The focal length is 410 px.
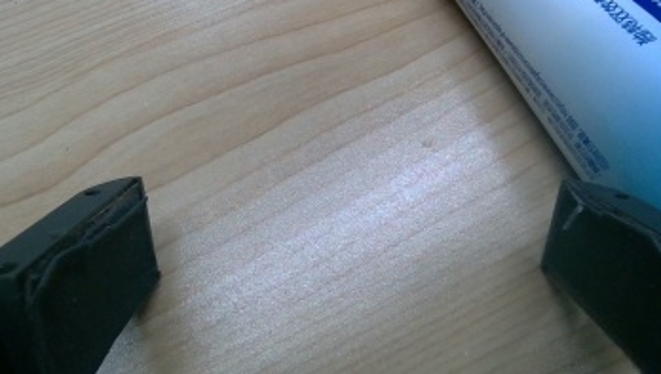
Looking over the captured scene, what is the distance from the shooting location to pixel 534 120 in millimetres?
119

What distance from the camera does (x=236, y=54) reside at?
0.125m

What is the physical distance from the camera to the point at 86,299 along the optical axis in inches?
2.59

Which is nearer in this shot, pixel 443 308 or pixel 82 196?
pixel 82 196

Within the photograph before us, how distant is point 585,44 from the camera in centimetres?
9.5

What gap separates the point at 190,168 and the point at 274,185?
0.90 inches

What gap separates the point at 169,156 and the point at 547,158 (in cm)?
10.3

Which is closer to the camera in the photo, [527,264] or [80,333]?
[80,333]

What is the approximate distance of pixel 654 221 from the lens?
0.214 feet

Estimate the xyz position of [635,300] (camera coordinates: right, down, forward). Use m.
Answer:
(0.048, 0.018, 0.065)

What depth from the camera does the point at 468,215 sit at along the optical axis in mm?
106

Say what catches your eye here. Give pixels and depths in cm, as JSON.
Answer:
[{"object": "toothpaste tube", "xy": [603, 76], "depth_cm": 9.2}]

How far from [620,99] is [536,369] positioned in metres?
0.061

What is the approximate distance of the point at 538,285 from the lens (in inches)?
3.90

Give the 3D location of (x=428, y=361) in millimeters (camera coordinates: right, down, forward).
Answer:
(22, 39, 91)

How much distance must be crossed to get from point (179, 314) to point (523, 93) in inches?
4.10

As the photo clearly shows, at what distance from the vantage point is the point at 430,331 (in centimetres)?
9.4

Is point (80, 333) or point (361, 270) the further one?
point (361, 270)
